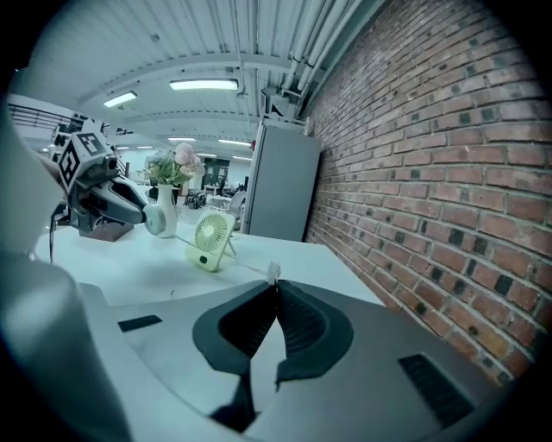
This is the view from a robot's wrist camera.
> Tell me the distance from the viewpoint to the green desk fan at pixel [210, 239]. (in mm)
The depth is 340 millimeters.
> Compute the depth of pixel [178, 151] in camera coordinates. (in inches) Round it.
Close to 14 inches.
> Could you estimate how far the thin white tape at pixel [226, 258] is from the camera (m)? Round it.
0.39 meters or so.
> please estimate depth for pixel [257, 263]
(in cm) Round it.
Pixel [257, 263] sits about 40 centimeters away.
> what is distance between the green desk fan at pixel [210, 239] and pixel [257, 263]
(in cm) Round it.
The distance is about 16 centimeters.
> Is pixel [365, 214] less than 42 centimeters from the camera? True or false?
False
